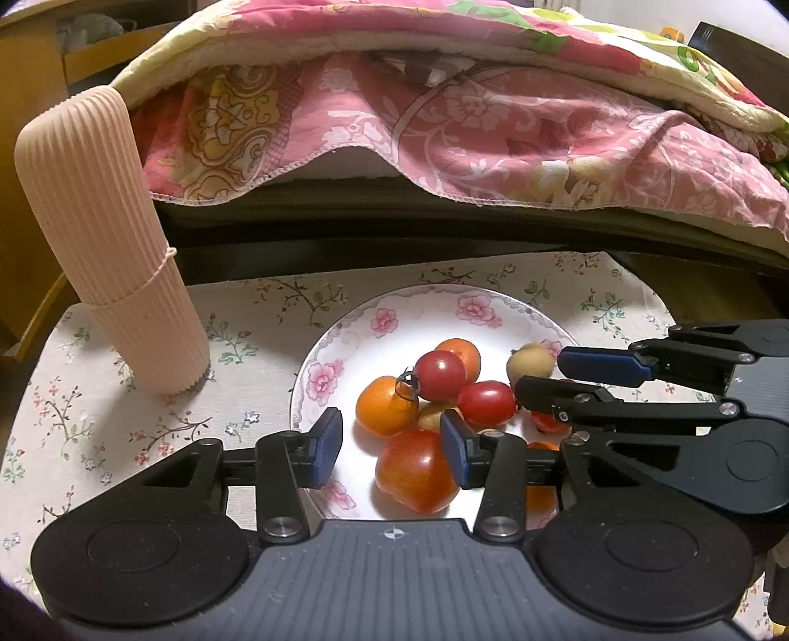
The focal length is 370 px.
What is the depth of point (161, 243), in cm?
15.6
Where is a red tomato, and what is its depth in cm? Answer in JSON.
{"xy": [439, 370], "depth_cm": 18.8}
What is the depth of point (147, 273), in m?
0.149
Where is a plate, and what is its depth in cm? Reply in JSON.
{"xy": [379, 339], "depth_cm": 23.6}
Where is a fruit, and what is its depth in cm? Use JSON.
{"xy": [384, 412], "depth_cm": 18.7}
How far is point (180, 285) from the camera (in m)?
0.183
